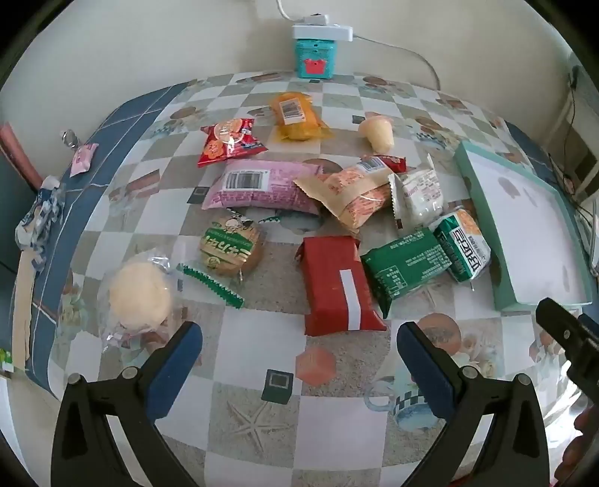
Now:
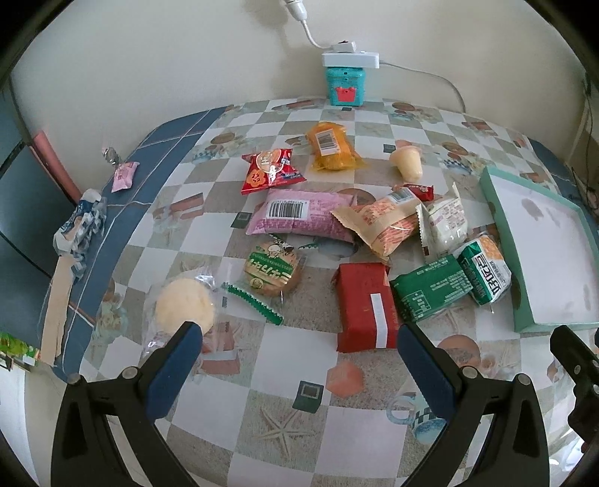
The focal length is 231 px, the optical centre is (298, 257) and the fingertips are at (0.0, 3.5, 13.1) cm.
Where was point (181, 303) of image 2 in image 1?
[134, 289]
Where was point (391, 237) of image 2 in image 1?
[361, 208]
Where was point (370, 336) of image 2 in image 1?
[341, 317]
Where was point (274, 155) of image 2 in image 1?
[234, 124]
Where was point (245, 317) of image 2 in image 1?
[203, 301]
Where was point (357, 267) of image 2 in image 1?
[323, 241]
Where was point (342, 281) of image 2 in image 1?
[307, 257]
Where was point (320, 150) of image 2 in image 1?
[284, 119]
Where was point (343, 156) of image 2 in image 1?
[308, 125]
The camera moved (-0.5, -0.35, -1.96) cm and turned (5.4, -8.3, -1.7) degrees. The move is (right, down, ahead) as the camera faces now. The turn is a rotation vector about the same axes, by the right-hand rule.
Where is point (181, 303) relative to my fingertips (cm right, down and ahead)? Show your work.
Match in image 1: (134, 289)
Lens distortion: too large to triangulate
Depth: about 17.5 cm
Right of the camera: about -9.9 cm
Down from the camera: about 3.9 cm
Offset = (right, down, depth) - fingertips = (-9.9, 3.9, 17.5) - (0.0, 3.5, 13.1) = (-9.9, 0.4, 4.4) cm
If I closed now, would that point be between the fingertips? no
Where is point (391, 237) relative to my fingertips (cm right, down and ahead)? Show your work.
Match in image 1: (361, 208)
Lens distortion: small
Corrected for the turn = (361, 208) rotated by (-5.4, 8.3, 1.7) degrees = (399, 231)
Shift in x = 399 - 391 = 8 px, too small to triangulate
Depth: about 18.8 cm
Right of the camera: about 8.0 cm
Down from the camera: about -1.7 cm
Offset = (right, down, depth) - fingertips = (8.0, -1.7, 18.8) - (0.0, 3.5, 13.1) = (8.0, -5.2, 5.7) cm
If I closed now, would that point be between the fingertips? no
